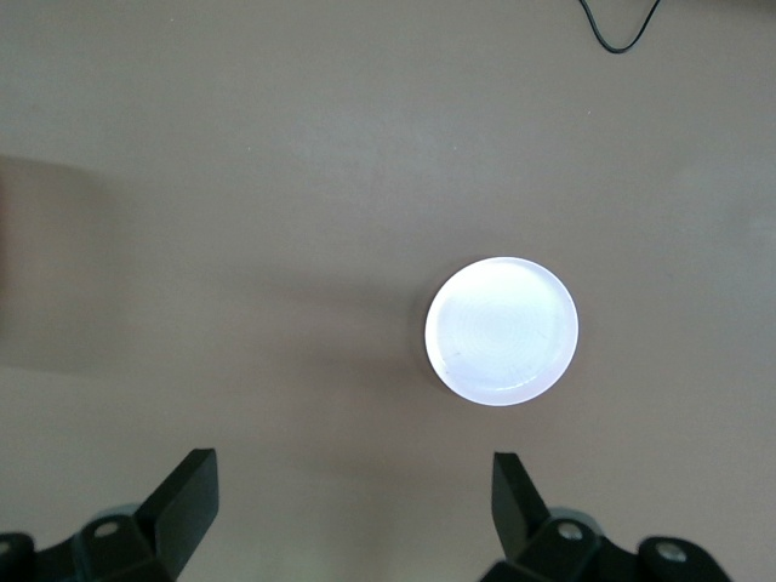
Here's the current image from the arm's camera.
Compared with the jaws, the white plate near (x=501, y=330) is off to the right.
